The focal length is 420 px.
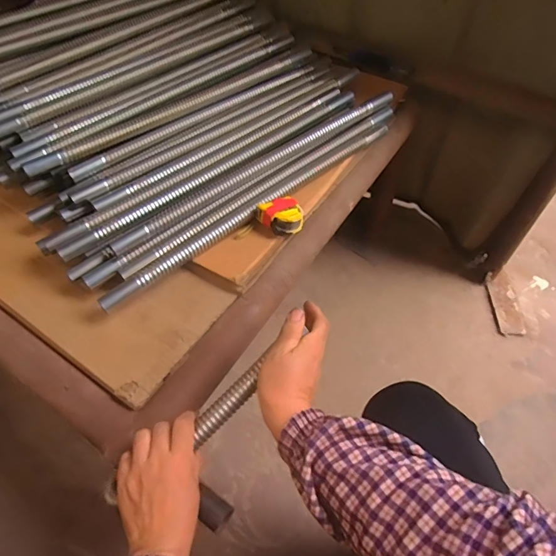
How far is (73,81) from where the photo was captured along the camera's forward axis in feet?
2.37

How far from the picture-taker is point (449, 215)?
1.16 meters

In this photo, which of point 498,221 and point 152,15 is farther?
point 498,221

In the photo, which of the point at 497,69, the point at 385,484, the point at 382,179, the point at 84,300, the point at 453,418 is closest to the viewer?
the point at 385,484

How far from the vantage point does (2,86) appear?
67.8 cm

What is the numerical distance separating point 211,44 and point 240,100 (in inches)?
5.23

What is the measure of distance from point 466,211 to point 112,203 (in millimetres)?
888

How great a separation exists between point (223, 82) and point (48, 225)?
0.41 metres

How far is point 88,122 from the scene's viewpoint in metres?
0.68

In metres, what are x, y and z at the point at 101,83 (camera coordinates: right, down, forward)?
(-0.309, -0.340, 0.735)

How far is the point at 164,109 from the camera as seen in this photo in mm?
747

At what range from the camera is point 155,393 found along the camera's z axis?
509 millimetres

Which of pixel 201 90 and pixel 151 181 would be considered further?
pixel 201 90

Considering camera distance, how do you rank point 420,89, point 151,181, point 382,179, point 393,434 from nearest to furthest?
point 393,434 < point 151,181 < point 420,89 < point 382,179

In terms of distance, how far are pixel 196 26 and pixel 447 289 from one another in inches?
32.94

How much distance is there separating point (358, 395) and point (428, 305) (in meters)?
0.29

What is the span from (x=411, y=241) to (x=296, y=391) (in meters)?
0.89

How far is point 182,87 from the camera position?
2.538ft

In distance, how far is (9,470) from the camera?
2.770 ft

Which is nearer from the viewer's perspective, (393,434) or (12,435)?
(393,434)

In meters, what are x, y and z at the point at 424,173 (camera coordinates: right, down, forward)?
(0.400, -0.285, 1.146)

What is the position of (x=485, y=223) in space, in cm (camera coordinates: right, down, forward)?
(52.8, -13.8, 106.9)

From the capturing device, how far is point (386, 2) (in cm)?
88.0
